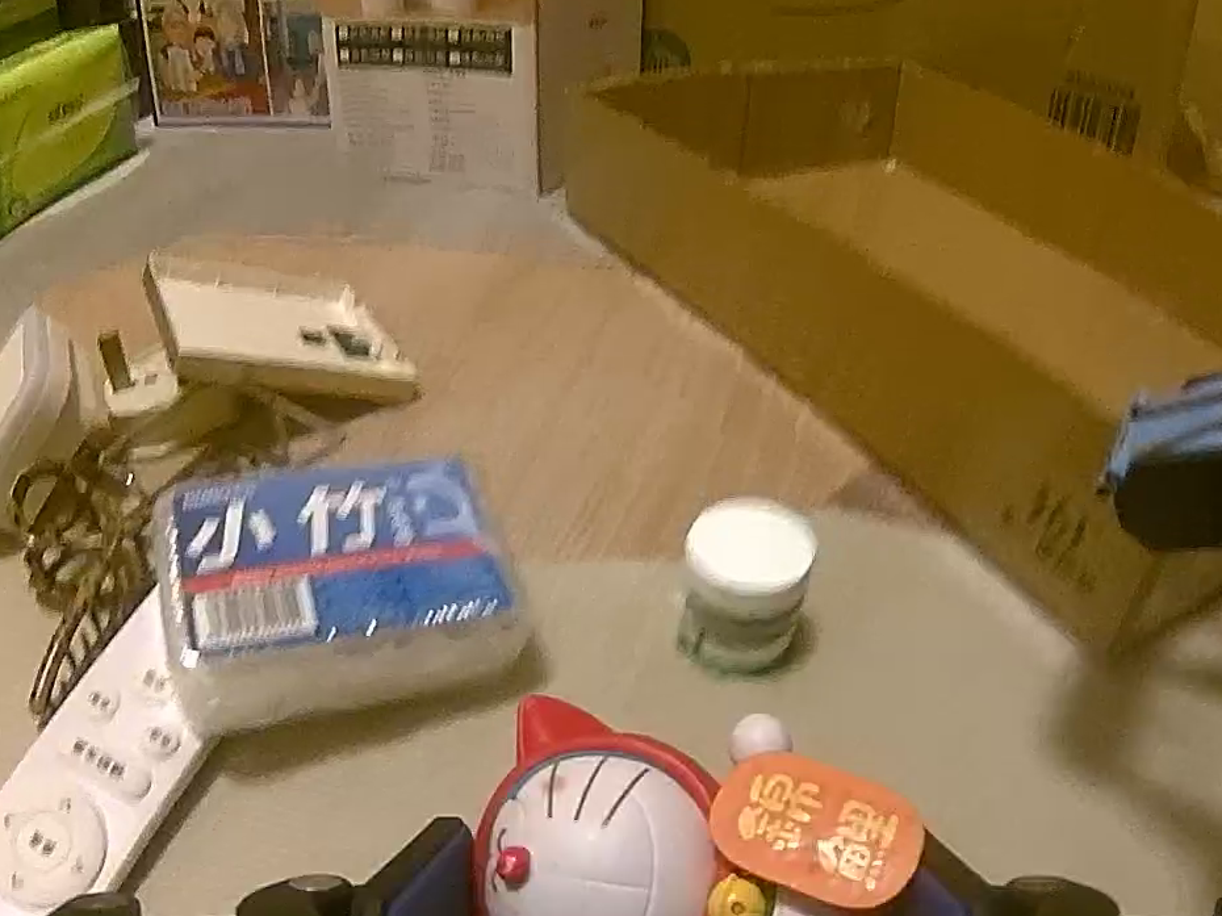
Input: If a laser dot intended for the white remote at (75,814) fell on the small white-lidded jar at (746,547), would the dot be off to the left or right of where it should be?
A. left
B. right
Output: B
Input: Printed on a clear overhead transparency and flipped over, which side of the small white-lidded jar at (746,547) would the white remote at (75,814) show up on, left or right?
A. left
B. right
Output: B
